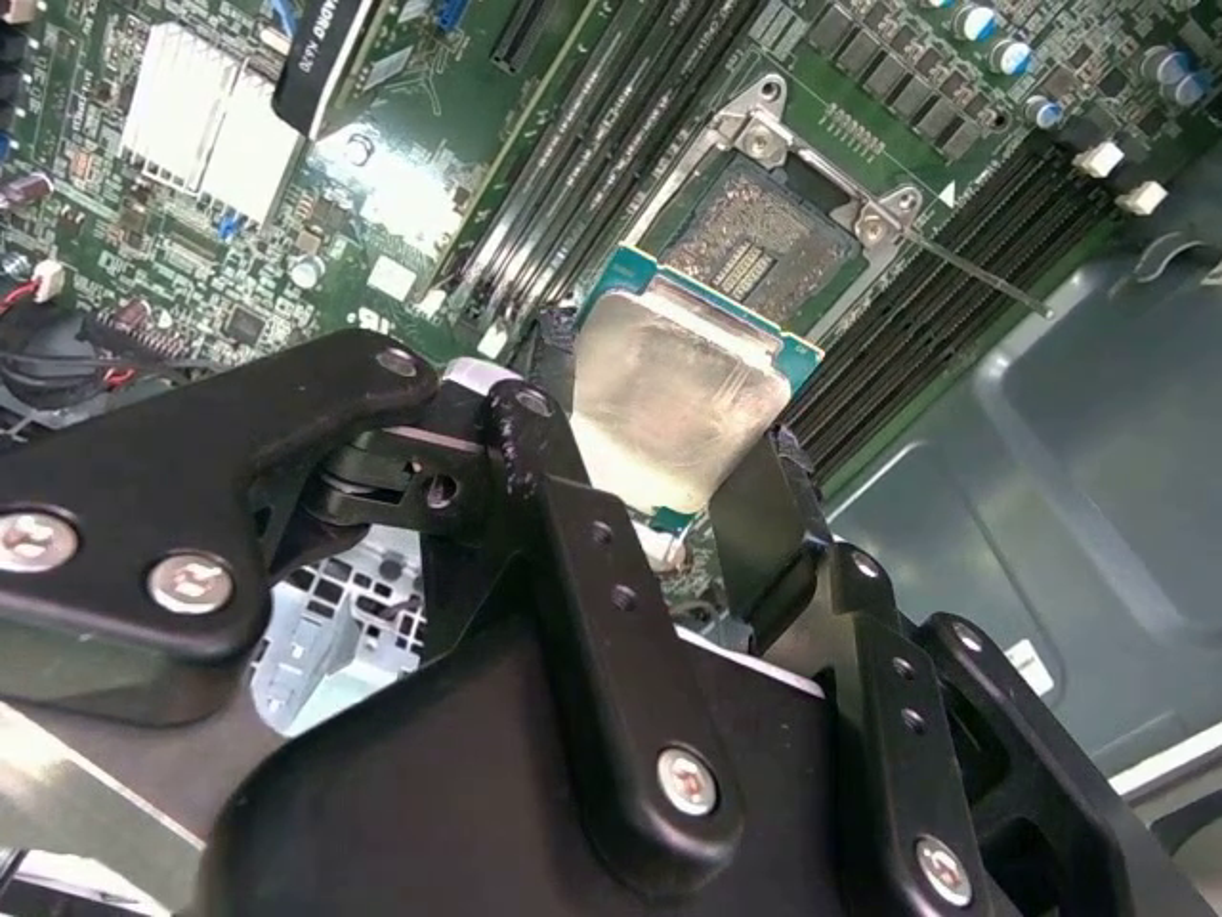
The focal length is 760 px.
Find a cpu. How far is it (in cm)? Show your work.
Location: (680, 392)
Endpoints: (575, 344), (749, 444)
Size in the image = sqrt((749 - 575)^2 + (444 - 344)^2) = 201 px
True size ≈ 4.0 cm
Distance = focal length * true size / size in the image = 760 * 4.0 / 201 = 15.1 cm
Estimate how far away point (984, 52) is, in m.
0.211
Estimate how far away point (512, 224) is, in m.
0.239
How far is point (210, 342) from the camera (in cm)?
26.9
